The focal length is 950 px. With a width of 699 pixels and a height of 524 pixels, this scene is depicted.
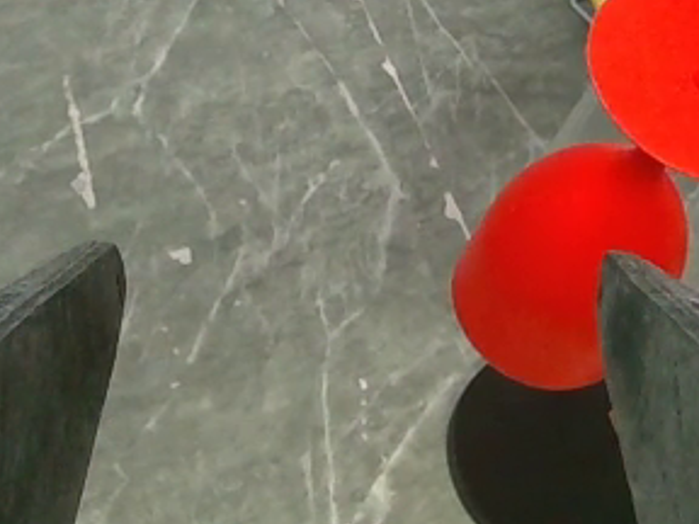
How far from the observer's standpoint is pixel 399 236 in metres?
0.615

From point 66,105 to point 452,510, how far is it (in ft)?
1.157

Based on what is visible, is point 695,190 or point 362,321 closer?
point 362,321

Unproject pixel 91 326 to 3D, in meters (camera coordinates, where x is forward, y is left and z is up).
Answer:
(0.133, 0.036, -0.009)

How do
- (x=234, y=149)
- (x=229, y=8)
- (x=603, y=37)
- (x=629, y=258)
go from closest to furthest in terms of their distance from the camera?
(x=629, y=258) < (x=603, y=37) < (x=234, y=149) < (x=229, y=8)

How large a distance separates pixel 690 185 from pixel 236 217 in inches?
12.53

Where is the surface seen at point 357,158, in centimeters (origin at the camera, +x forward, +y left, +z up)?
(63.7, -0.6, 7.0)

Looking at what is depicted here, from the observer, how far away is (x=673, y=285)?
0.124m

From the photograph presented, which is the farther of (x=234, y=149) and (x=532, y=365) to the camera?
(x=234, y=149)

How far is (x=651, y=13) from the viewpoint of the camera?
0.271 meters

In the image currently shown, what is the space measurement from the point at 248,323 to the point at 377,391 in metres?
0.086

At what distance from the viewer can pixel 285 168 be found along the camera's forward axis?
0.627 meters

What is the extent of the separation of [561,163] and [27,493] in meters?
0.260

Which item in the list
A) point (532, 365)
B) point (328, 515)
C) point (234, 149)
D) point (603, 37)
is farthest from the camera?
point (234, 149)

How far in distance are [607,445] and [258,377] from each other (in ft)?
0.668

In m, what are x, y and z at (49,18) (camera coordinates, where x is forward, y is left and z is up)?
(0.656, 0.211, 0.172)

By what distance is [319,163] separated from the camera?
63.2 cm

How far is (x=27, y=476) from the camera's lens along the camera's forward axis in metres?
0.113

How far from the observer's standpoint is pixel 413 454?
1.816 ft

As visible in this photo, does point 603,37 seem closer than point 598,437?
Yes

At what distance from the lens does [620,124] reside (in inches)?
10.02

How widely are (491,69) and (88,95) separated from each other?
0.940 feet

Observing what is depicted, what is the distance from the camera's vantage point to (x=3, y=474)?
0.106 metres
